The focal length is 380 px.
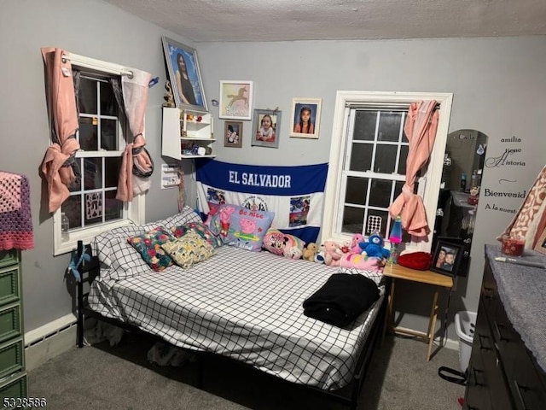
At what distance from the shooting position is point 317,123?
10.8 feet

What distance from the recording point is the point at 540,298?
1.30 meters

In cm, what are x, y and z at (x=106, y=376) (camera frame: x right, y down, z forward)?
(-109, 111, 246)

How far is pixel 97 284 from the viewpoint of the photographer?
2646 millimetres

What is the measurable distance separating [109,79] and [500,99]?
2.92 meters

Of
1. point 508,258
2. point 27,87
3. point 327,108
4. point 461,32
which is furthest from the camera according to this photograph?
point 327,108

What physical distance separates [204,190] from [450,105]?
2.34 metres

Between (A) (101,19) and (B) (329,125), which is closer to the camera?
(A) (101,19)

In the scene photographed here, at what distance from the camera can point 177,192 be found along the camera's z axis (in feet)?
11.9

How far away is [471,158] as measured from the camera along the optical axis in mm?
2895

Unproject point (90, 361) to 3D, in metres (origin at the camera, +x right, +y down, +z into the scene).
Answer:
(-1.26, 1.08, 2.60)

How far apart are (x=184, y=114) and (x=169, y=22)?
2.41ft

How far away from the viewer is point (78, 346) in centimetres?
277

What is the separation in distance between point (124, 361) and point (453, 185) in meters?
2.76

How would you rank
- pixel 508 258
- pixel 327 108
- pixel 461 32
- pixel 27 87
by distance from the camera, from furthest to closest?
pixel 327 108 > pixel 461 32 > pixel 27 87 > pixel 508 258

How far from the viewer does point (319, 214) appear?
339 centimetres

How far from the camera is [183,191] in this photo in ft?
12.2

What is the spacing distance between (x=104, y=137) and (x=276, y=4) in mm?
1648

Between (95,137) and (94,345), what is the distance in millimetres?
1561

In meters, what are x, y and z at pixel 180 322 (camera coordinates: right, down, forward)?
(-0.57, 0.72, 2.31)

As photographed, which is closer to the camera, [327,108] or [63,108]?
[63,108]

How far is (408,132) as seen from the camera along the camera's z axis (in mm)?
3018

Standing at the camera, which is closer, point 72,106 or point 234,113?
point 72,106
